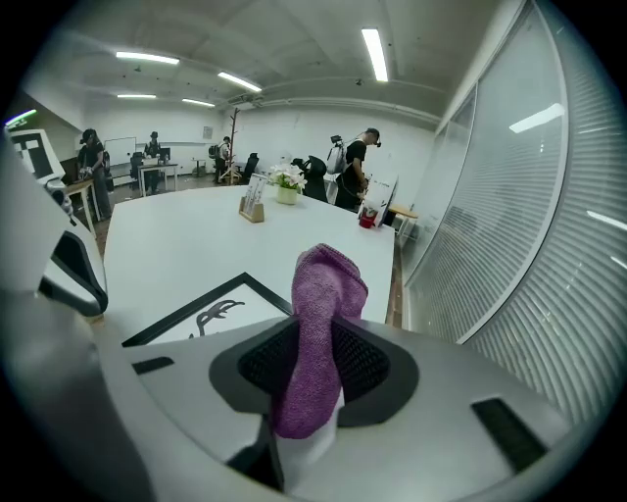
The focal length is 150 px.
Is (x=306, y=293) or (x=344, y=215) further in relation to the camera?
(x=344, y=215)

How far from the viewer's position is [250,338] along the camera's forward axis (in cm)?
7.0

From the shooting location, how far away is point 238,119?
4.405 metres

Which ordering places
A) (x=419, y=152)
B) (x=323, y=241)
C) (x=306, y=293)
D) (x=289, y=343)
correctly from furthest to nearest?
(x=419, y=152) → (x=323, y=241) → (x=306, y=293) → (x=289, y=343)

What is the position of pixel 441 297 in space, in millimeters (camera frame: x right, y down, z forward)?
(830, 332, 771)

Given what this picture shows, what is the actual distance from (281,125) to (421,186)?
4.435m

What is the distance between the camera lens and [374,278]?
0.320 metres

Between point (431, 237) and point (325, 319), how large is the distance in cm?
177.4

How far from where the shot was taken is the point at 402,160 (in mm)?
2898

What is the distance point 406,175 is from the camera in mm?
2971

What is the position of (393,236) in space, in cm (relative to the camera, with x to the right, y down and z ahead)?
(36.8, -4.8, 64.7)

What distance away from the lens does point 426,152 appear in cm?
256.9

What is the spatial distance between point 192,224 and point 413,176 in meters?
3.995

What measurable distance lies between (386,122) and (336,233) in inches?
160.21

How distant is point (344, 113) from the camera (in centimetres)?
308.6

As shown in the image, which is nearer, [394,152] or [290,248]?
[290,248]

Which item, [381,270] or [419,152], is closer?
[381,270]

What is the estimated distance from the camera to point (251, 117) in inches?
165.67

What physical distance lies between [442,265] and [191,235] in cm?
143.6

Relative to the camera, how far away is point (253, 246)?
1.060 feet

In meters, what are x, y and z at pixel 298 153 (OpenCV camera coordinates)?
(-0.502, -2.823, 4.024)

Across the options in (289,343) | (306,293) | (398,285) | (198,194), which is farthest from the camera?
(398,285)

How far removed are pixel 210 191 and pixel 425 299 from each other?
5.347 ft
